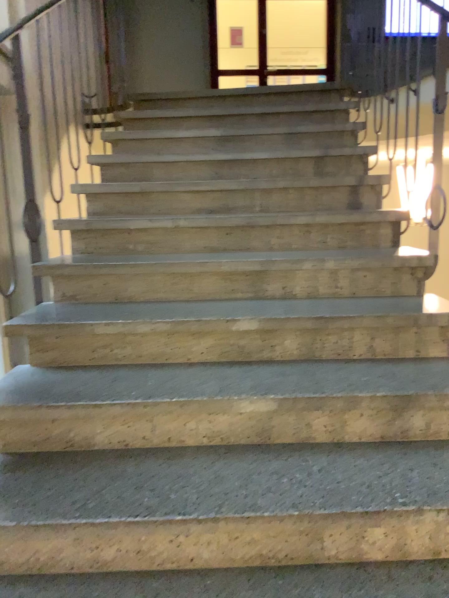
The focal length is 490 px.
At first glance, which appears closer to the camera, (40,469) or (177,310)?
(40,469)

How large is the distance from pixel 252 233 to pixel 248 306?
1.83 ft

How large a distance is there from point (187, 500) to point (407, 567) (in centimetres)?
57

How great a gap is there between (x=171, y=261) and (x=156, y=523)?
1.10 m

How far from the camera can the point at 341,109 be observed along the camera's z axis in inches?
129

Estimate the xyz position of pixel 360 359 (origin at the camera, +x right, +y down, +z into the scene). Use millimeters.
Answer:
(483, 238, 1749)

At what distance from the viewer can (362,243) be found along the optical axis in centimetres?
226

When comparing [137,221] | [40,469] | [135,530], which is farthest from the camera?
[137,221]

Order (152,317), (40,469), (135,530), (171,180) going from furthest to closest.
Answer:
(171,180) > (152,317) > (40,469) > (135,530)

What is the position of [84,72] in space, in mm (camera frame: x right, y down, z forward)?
(-782, -1236, 2777)

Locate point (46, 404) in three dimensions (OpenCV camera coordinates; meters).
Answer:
(-0.52, 0.33, 1.45)

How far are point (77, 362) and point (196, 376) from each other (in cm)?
45

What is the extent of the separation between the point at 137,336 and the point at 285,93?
2.55 m

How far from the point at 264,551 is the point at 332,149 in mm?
2216

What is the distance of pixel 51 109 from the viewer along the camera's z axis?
118 inches

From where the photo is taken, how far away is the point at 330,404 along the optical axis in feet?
4.79

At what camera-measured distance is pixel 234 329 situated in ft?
5.75

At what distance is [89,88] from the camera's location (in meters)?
2.81

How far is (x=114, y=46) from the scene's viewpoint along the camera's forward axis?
3.78 meters

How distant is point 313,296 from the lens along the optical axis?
6.56 ft

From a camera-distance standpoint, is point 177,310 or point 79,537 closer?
point 79,537

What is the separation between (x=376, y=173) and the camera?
102 inches

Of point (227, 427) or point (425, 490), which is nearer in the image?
point (425, 490)
